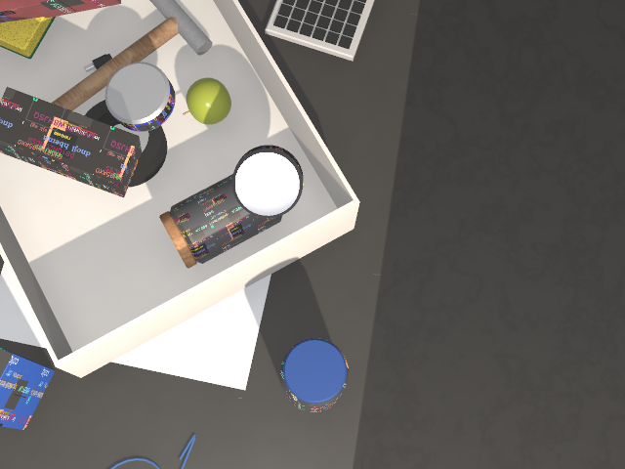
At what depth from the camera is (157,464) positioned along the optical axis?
3.559 ft

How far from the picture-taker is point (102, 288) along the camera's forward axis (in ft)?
3.73

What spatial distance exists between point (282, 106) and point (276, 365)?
13.43 inches

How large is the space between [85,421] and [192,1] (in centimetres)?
59.6

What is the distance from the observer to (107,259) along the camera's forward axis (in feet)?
3.77

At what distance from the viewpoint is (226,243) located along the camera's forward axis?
1097 millimetres

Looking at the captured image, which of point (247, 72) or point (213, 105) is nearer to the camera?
point (213, 105)

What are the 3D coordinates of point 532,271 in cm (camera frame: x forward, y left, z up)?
(206.6, -51.8, -8.6)

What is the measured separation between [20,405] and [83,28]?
529mm

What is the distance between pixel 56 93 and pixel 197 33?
8.33 inches

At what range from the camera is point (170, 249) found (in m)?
1.15

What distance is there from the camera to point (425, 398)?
1.99 metres

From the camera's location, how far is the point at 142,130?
3.712 ft

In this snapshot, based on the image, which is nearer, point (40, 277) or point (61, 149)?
point (61, 149)

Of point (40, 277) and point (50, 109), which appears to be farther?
point (40, 277)

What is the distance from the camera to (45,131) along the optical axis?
102.8 cm

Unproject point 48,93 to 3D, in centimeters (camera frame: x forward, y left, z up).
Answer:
(120.8, 36.4, 19.4)
